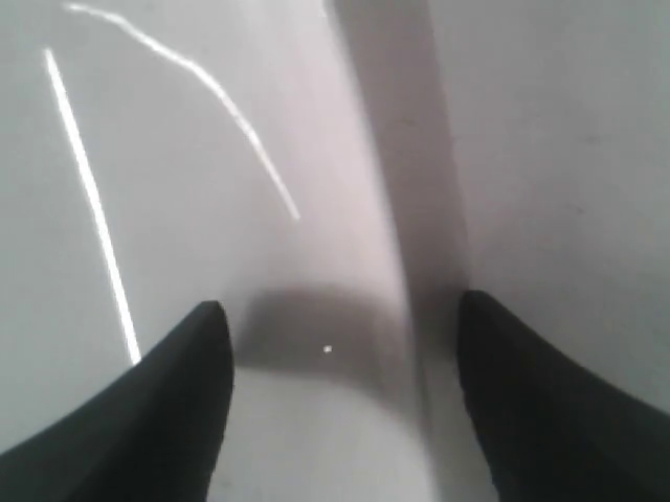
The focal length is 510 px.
Question: how far away is pixel column 657, row 242 from the camera in this shot
(in centimetres)
Answer: About 10.5 centimetres

Question: how far away is the plate at column 157, row 158 from the camera in this shot
(in centimetres)
Answer: About 11.7 centimetres

Question: how far away is pixel column 226, row 153 from the camera in this shot
(in centimetres)
Answer: About 11.5 centimetres

Question: how far away is pixel column 500, row 154 from the camera in this shot
(in centimetres)
Answer: About 10.6 centimetres

Question: how far away is pixel column 72, row 398 from the camera in this shot
(in centimetres)
Answer: About 13.1 centimetres

Question: how far away is pixel column 489, row 238 from the camera in this shot
(in centimetres)
Answer: About 10.9 centimetres

Question: depth of pixel column 444, row 168
(in centimetres)
Answer: About 10.9 centimetres

